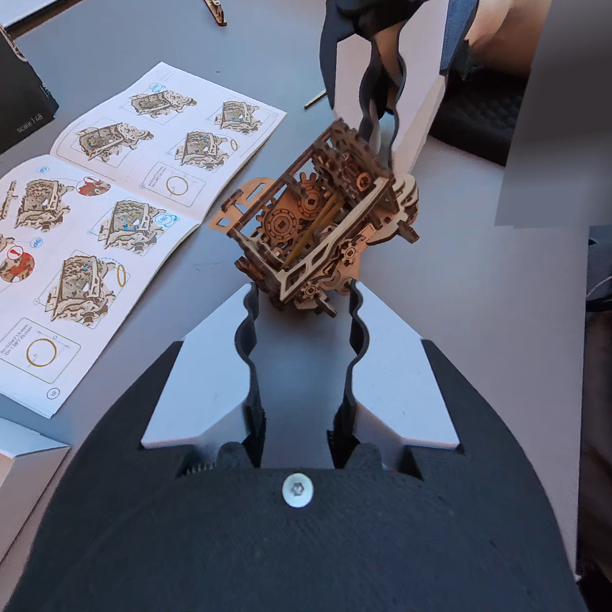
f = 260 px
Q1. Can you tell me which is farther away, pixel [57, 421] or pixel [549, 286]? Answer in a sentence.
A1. Of pixel [57, 421] and pixel [549, 286], the one farther from the camera is pixel [549, 286].

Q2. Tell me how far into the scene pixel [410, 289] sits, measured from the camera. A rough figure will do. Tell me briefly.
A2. The camera sees pixel [410, 289] at a depth of 20 cm.

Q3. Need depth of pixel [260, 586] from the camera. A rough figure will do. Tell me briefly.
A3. The picture puts pixel [260, 586] at a depth of 4 cm.

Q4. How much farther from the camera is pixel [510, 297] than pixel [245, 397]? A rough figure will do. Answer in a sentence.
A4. Seen from the camera, pixel [510, 297] lies further off than pixel [245, 397] by about 13 cm.

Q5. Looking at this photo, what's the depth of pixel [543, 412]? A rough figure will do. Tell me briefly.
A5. By my estimate, pixel [543, 412] is 17 cm from the camera.

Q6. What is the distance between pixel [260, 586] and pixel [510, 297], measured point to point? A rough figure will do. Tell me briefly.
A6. Straight-line distance, pixel [260, 586] to pixel [510, 297]: 24 cm.

